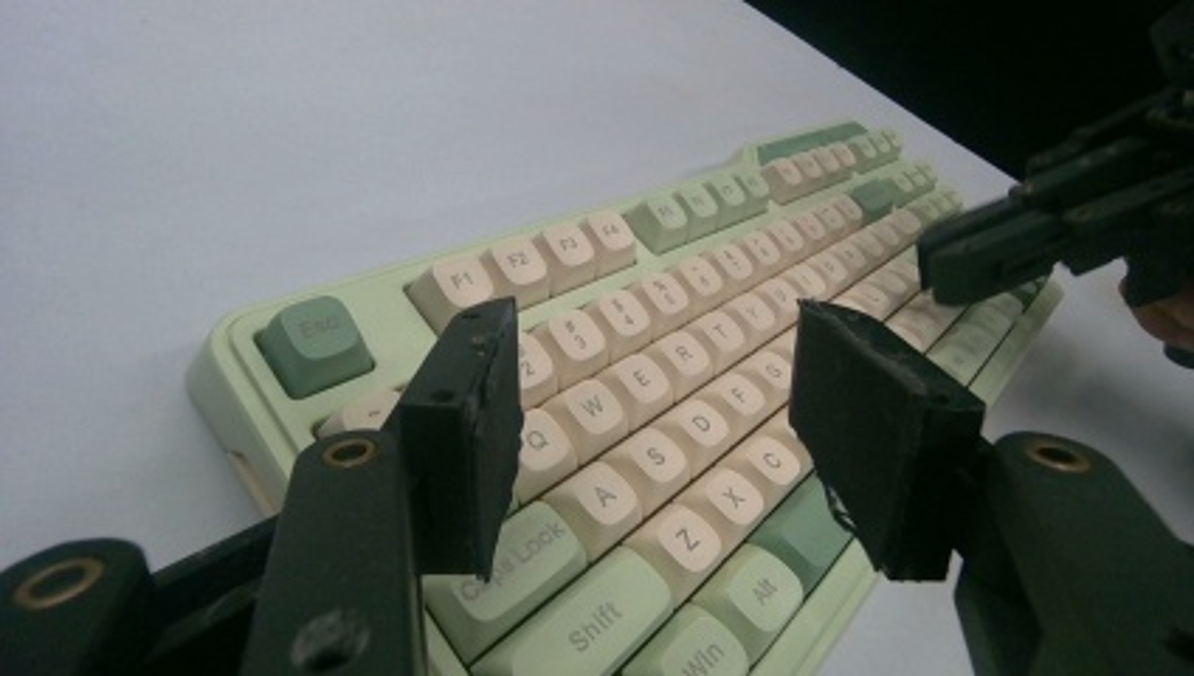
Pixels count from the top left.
- Measure the width of the green Esc key seen at <316, 356> from the image. (Unit: mm)
= 20
- What is the distance between the camera and the keyboard seen at <682, 567>, in mm?
= 131
